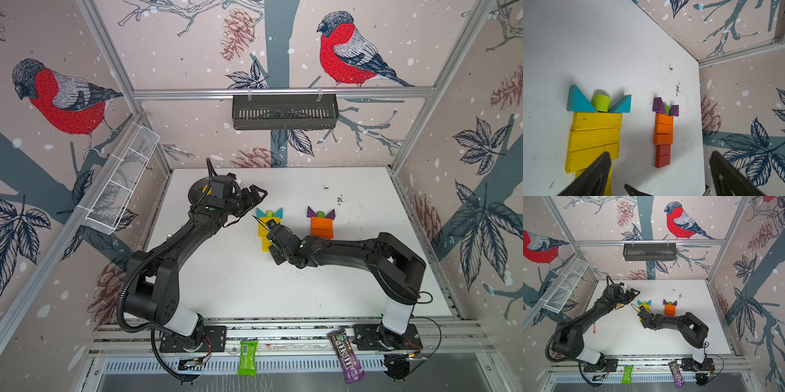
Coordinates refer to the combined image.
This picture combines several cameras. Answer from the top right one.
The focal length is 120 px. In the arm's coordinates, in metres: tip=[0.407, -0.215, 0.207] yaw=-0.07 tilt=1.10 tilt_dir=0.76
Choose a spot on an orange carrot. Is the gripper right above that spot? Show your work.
Orange carrot: pixel (663, 129)
Going straight down, the gripper lands at: (577, 138)
Error right in the picture ~ 0.243 m
Error up in the picture ~ 0.004 m
Picture right, in the arm's axes = (cos(yaw), sin(yaw)) = (cos(-0.07), sin(-0.07)) = (0.998, -0.070)
Picture up, in the arm's axes = (-sin(yaw), cos(yaw)) = (0.070, 0.998)
Move = error right * picture right + error up * picture up = 0.243 * (0.998, -0.070) + 0.004 * (0.070, 0.998) = (0.243, -0.013) m
Target = tip + move = (0.407, -0.215) + (0.243, -0.013) = (0.650, -0.228) m
Distance to move = sqrt(0.243**2 + (-0.013)**2) = 0.243 m
Lined up (within 0.02 m)? 0.243 >= 0.02, so no
